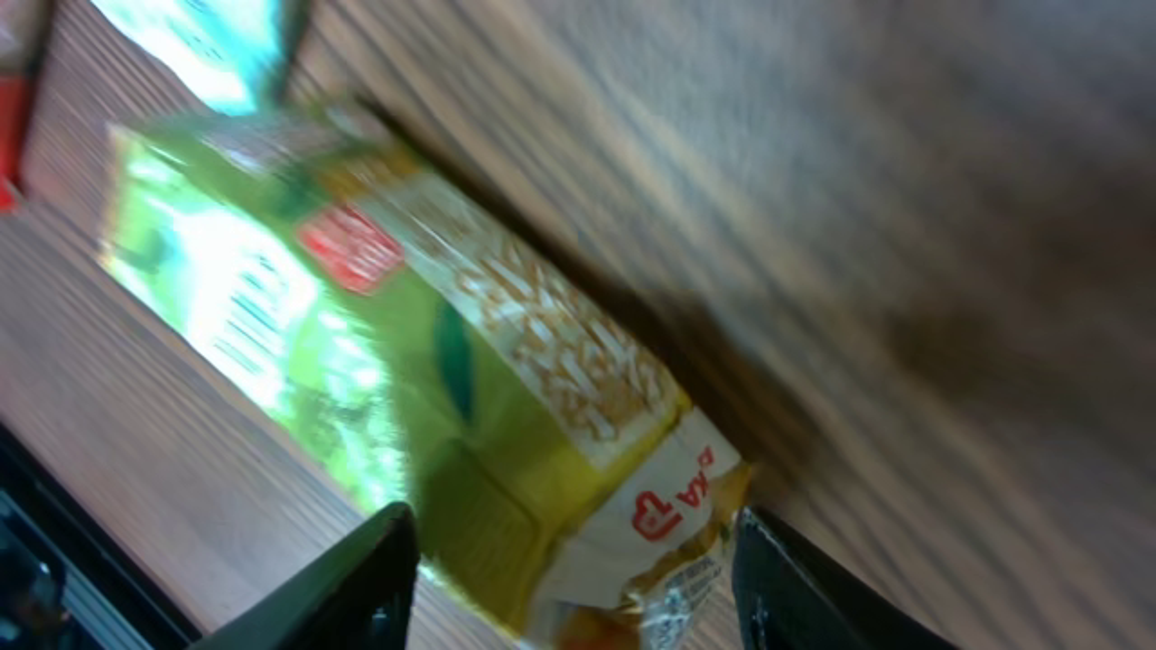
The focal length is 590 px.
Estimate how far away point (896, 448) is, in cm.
11.6
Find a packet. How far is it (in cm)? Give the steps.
Location: (479, 405)
Endpoints: (154, 124), (700, 604)
Apparent size = sqrt((700 - 154)^2 + (604 - 124)^2) = 727 px
Physical size: about 13.6 cm
Distance from the camera = focal length * physical size / apparent size = 590 * 13.6 / 727 = 11.0 cm
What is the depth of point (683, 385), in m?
0.13
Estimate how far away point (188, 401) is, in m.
0.23
